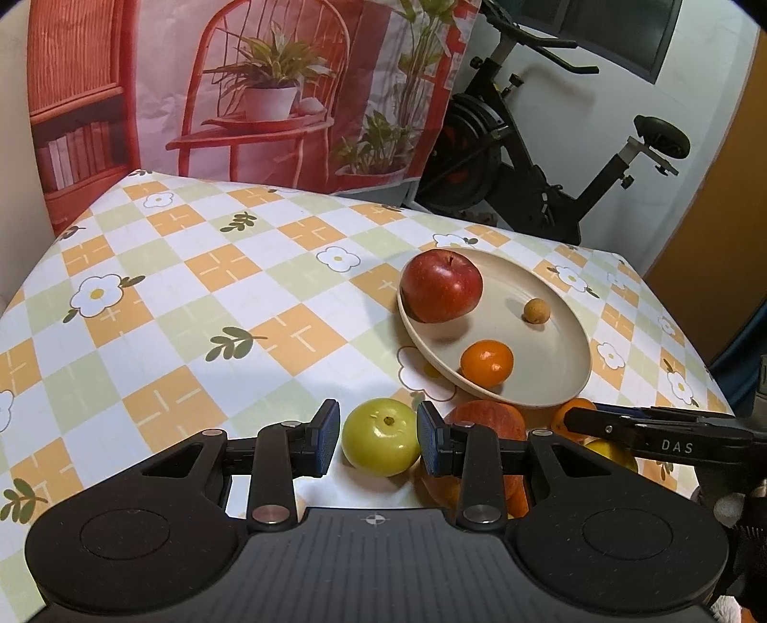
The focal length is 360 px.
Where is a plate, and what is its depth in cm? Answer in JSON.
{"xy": [552, 353], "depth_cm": 32.3}
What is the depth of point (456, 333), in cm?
31.1
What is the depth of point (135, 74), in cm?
42.0
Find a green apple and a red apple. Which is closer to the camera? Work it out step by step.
Green apple: at (379, 438), depth ≈ 18.9 cm
Red apple: at (440, 284), depth ≈ 27.1 cm
Compare the depths: 18.9 < 27.1
Answer: green apple
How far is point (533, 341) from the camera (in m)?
0.329
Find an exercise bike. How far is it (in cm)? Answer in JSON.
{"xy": [464, 171], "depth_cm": 129.4}
